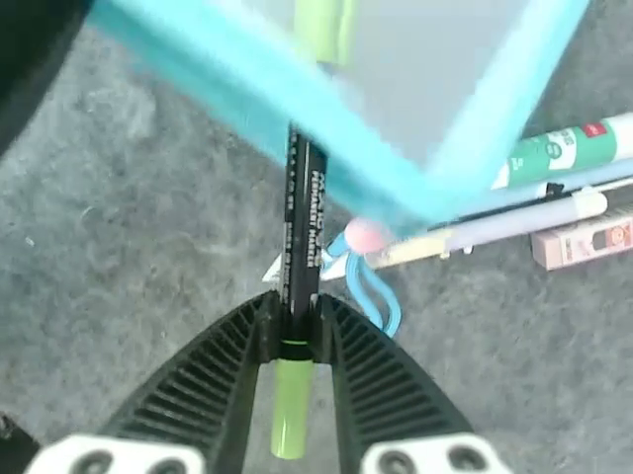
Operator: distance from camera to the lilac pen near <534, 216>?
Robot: 220 millimeters or so.
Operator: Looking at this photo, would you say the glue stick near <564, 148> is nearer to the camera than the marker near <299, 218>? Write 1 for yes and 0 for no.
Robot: 0
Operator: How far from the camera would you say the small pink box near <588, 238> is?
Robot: Looks like 218 millimeters.
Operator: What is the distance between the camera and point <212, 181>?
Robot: About 214 millimeters.
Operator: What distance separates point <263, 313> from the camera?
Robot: Maybe 122 millimeters.
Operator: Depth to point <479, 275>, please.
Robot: It's 233 millimeters away.
